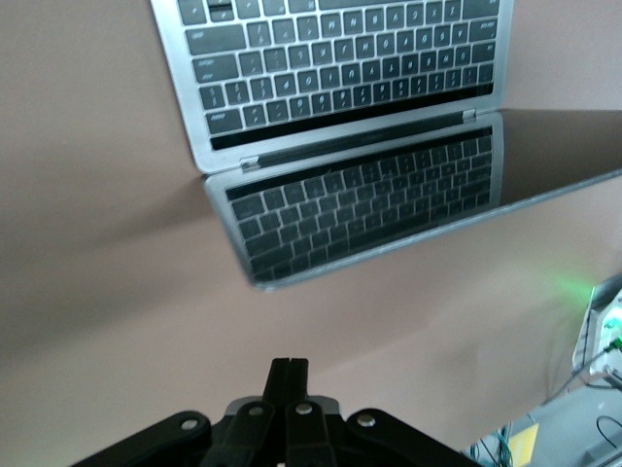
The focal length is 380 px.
How far back from the lens is pixel 599,320, in inches? Just the number.
24.7
Could you estimate how much farther pixel 575,321 is from the camera than pixel 158,36, in inches? Just the number.
14.8
Please report the distance between the lens and pixel 403,407. Give it in inches. Just the number.
21.2
